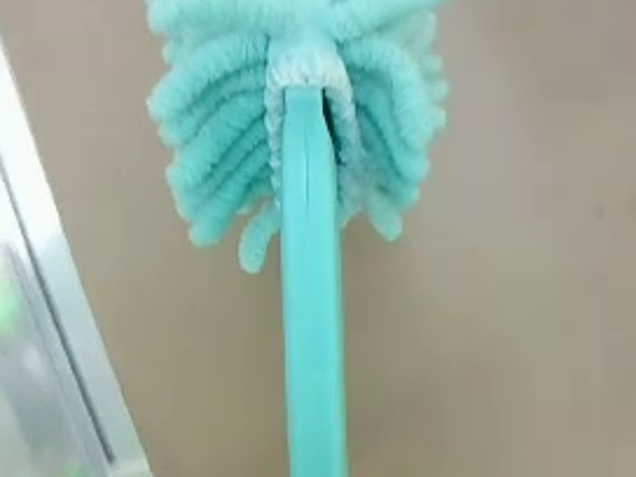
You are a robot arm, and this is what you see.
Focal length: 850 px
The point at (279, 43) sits 5.5 inches from the camera.
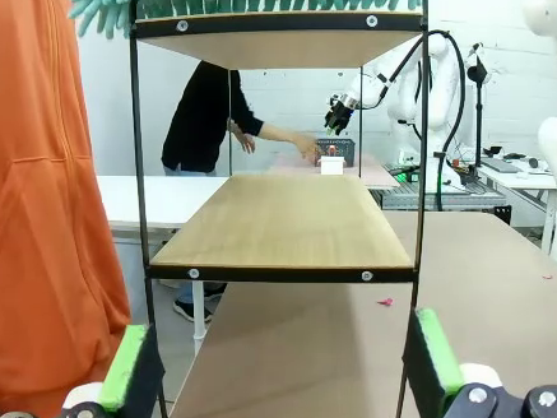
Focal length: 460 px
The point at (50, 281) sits 18.7 inches from the camera.
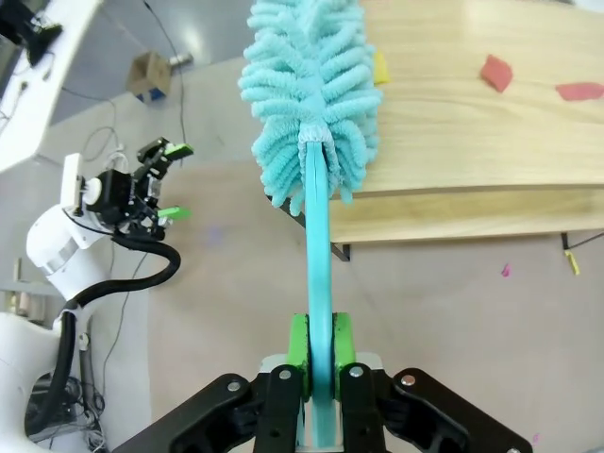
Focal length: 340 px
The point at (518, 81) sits 7.6 inches from the camera.
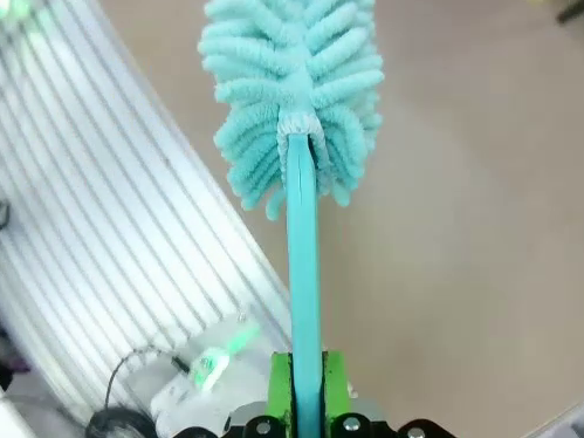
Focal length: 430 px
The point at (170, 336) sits 22.9 inches from the camera.
